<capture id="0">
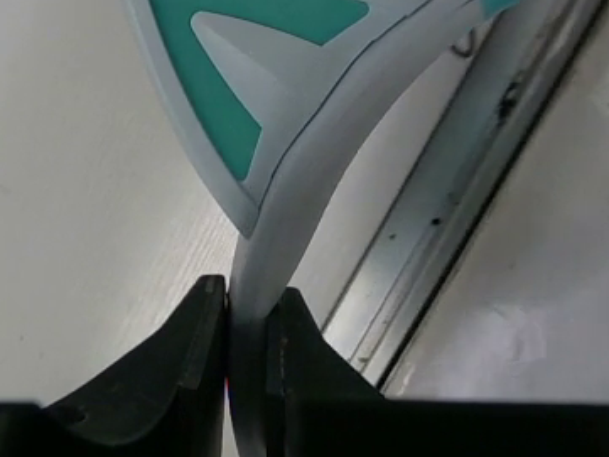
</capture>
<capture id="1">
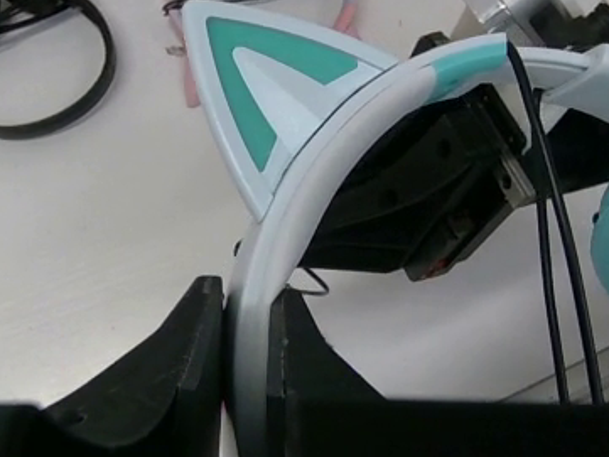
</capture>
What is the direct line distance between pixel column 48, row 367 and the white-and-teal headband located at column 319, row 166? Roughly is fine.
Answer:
43 centimeters
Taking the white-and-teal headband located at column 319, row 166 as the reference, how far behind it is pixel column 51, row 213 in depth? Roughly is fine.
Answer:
39 centimeters
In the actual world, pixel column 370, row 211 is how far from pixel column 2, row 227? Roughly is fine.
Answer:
37 centimeters
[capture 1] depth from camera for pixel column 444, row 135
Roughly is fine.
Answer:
25 centimeters
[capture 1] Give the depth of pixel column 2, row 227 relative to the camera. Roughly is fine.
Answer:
53 centimeters
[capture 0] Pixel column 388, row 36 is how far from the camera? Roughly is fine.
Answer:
12 centimeters
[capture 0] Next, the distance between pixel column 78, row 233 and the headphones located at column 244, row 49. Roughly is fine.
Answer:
26 centimeters
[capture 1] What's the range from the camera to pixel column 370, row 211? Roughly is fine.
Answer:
28 centimeters
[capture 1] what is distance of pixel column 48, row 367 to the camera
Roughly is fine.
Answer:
50 centimeters
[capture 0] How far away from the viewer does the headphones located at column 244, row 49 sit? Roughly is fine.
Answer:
12 centimeters
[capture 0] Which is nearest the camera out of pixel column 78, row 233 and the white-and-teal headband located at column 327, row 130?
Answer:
the white-and-teal headband located at column 327, row 130
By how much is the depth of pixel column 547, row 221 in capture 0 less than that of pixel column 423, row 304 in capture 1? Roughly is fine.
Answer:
23 centimeters
